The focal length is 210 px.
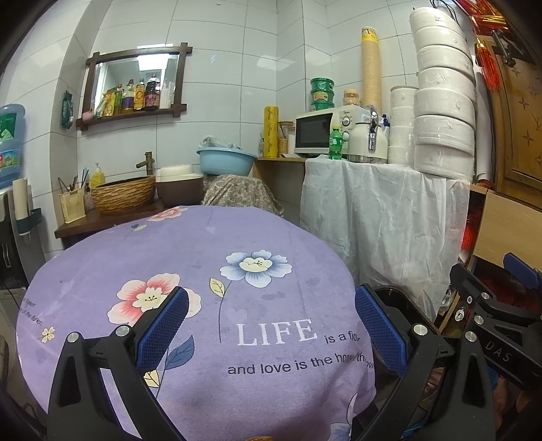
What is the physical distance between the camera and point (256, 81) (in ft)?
4.234

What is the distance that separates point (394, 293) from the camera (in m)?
0.551

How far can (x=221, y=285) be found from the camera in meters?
0.338

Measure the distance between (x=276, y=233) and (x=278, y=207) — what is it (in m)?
0.752

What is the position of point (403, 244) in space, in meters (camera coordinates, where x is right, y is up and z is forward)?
(0.404, -0.052, 0.545)

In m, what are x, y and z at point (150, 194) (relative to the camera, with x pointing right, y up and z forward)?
(-0.606, 0.166, 0.911)

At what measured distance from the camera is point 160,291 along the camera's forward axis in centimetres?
30.5

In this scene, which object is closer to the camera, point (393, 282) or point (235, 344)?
point (235, 344)

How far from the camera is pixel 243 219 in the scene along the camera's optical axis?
2.039 feet

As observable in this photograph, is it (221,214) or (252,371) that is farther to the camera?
(221,214)

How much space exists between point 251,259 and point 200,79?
1338 millimetres

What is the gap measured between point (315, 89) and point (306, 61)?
0.309 metres

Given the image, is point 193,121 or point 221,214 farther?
point 193,121

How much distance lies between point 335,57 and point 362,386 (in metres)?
1.732

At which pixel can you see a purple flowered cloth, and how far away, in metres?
(190,271), 0.374 metres

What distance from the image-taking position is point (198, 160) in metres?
1.280

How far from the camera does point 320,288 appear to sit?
1.098 ft

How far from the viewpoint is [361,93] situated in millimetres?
1008
